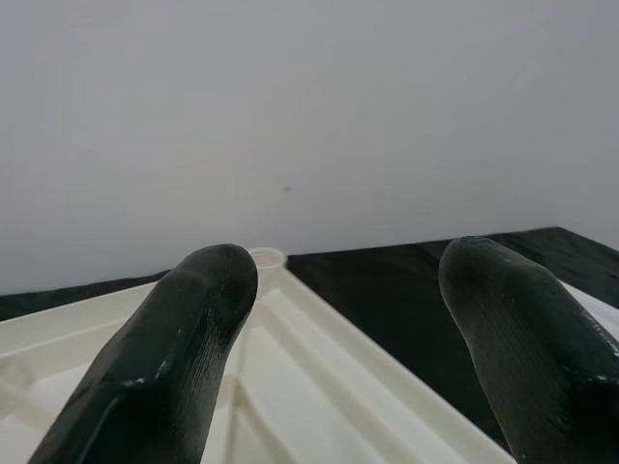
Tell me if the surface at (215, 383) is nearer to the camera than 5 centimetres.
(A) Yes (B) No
(B) No
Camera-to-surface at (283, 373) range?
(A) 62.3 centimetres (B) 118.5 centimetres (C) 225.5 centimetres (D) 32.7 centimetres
(D) 32.7 centimetres
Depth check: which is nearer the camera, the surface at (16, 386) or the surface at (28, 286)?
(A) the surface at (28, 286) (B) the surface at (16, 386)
(B) the surface at (16, 386)
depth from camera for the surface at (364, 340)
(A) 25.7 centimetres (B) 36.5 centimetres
(B) 36.5 centimetres
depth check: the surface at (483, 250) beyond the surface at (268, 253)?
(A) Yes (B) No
(B) No
